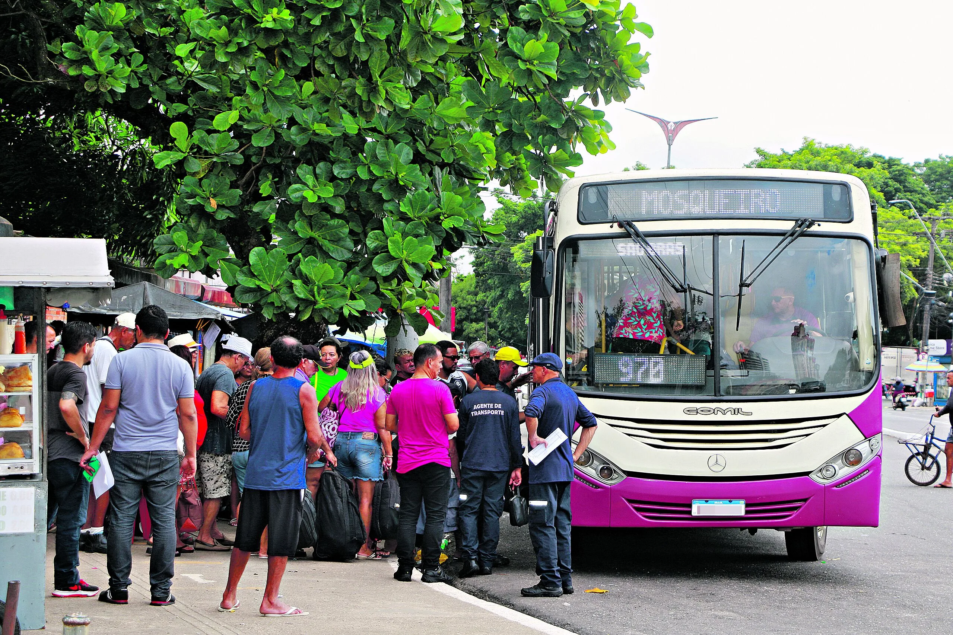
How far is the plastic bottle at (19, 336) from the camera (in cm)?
978.1
